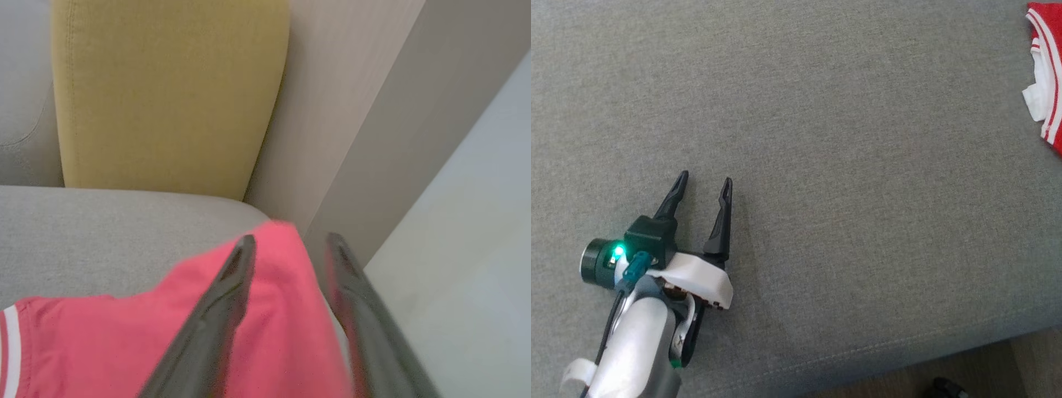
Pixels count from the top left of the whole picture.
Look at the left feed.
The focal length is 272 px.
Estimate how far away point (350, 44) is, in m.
0.321
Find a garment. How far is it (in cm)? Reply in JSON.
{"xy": [99, 343], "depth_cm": 17.6}
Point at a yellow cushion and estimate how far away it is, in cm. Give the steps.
Pixel: (165, 94)
Endpoints: (54, 100), (277, 100)
Apparent size = 277 - 54 = 223 px
Real size ≈ 29.8 cm
Depth = focal length × real size / apparent size = 272 × 29.8 / 223 = 36.3 cm
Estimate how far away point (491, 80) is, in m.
0.355
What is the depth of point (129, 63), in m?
0.317
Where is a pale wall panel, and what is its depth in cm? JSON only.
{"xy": [353, 111], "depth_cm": 32.4}
